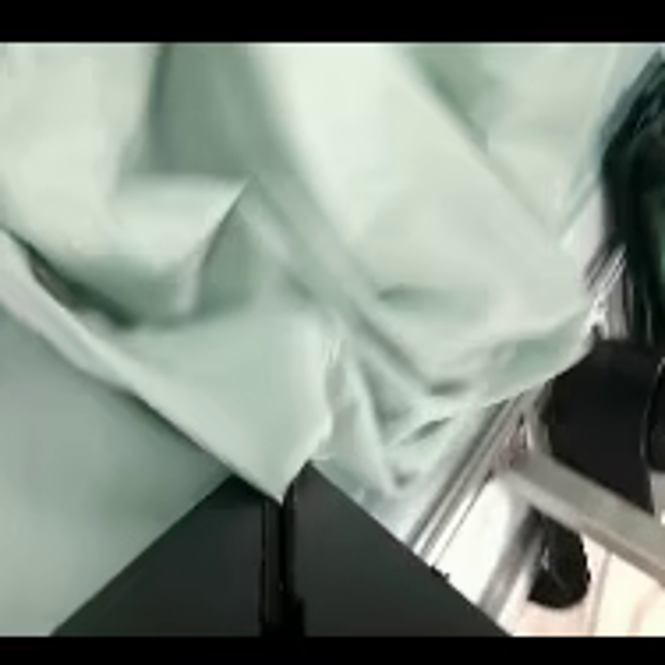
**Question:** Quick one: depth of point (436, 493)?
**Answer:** Roughly 530 mm.

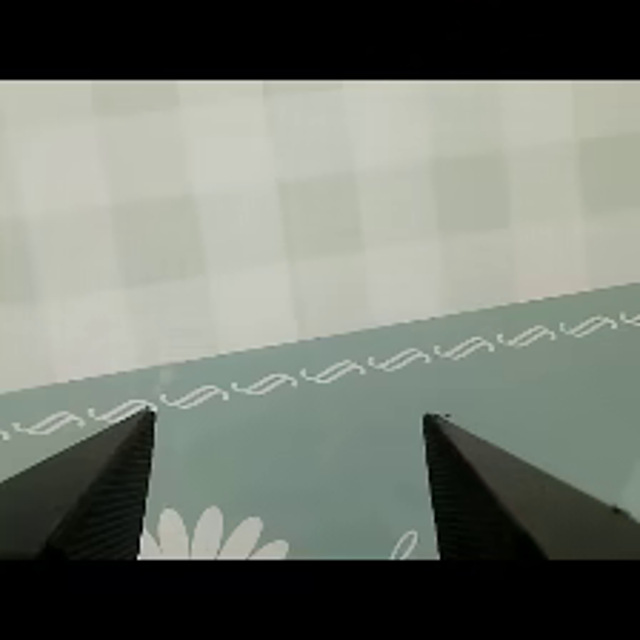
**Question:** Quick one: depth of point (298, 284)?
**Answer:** Roughly 337 mm.

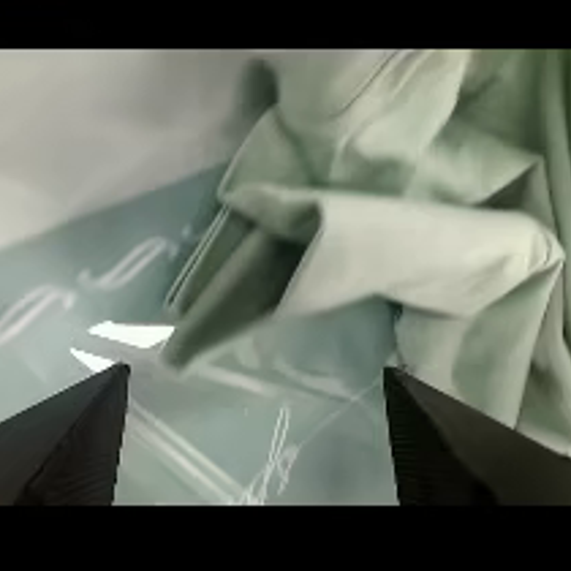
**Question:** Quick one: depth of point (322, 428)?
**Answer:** Roughly 293 mm.

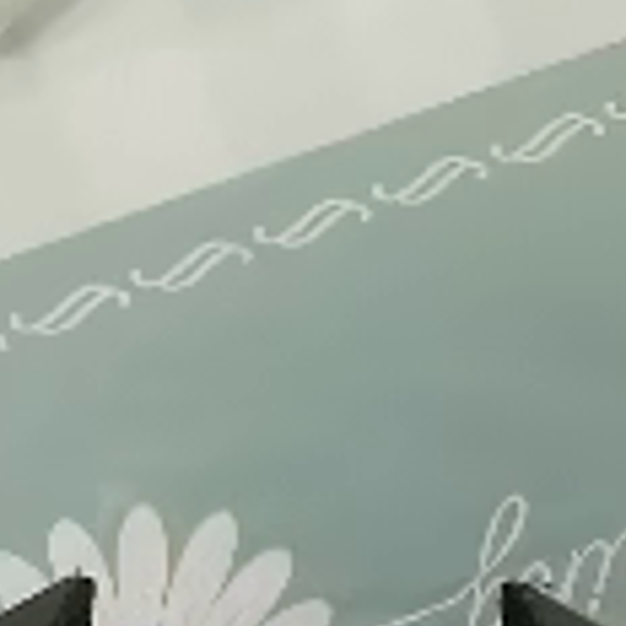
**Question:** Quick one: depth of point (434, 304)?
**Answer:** Roughly 363 mm.

